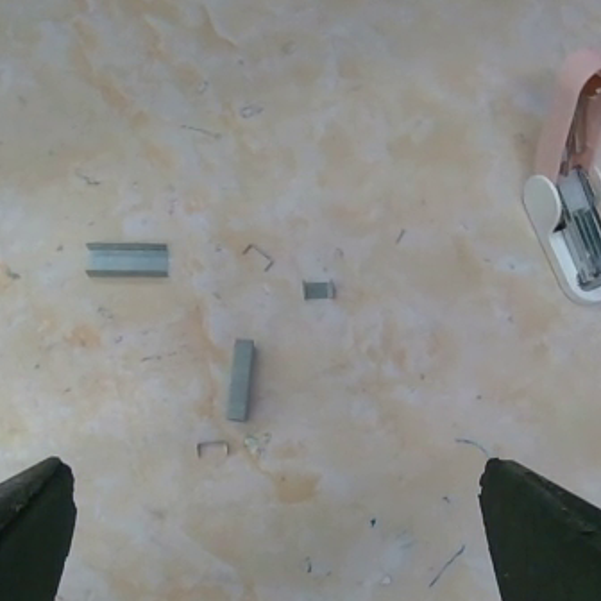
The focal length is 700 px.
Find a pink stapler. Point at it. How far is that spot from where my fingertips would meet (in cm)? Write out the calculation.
Where the fingertips would meet: pixel (282, 477), depth: about 14.9 cm
Pink stapler: pixel (564, 192), depth: about 32.1 cm
Forward = object depth - fingertip depth = 32.1 - 14.9 = 17.2 cm
Right of the fingertips: about 12.5 cm
Down from the fingertips: about -10.7 cm
Straight-line distance = sqrt(forward^2 + right^2 + down^2) = sqrt(17.2^2 + 12.5^2 + (-10.7)^2) = 23.8 cm
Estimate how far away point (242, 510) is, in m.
0.304
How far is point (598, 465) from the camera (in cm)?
32.9
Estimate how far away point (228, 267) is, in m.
0.316
